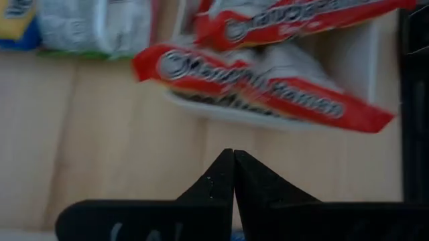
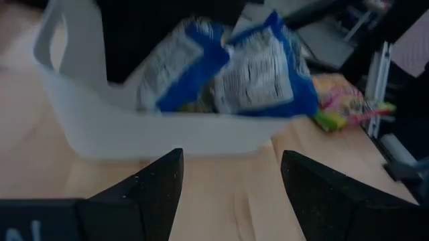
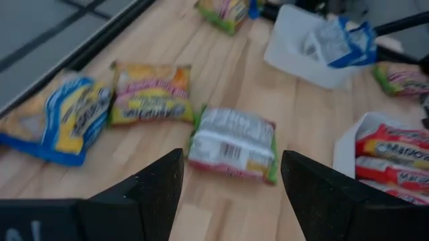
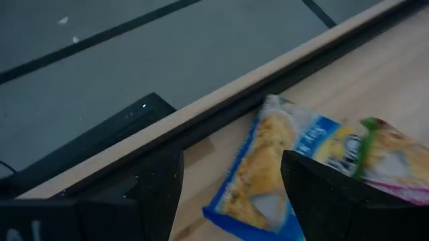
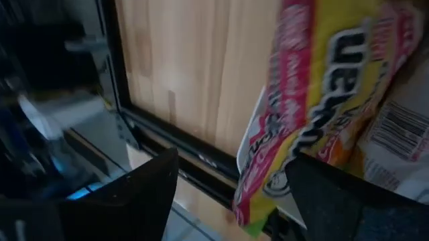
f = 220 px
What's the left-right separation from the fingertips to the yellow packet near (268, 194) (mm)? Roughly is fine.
17 mm right
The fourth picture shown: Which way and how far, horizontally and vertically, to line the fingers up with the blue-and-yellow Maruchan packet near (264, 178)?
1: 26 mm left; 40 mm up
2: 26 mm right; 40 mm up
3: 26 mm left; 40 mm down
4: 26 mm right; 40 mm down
4
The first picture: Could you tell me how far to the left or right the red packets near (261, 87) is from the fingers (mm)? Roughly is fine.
17 mm right
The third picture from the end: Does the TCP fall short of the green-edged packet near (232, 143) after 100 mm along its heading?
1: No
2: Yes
2
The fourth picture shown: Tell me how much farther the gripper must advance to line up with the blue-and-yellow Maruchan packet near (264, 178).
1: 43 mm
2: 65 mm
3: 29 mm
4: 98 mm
1
